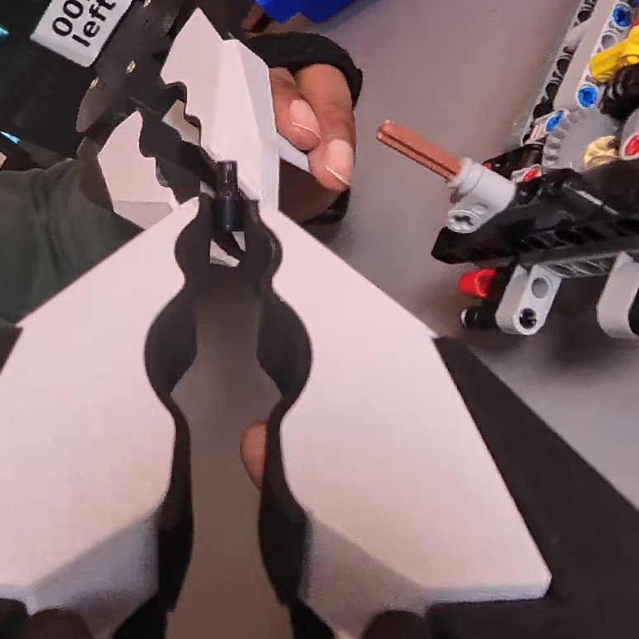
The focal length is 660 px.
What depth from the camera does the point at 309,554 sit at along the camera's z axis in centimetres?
7.4

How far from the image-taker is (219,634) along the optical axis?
0.229 meters

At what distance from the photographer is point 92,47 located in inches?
10.34

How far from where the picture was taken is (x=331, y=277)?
0.108 m
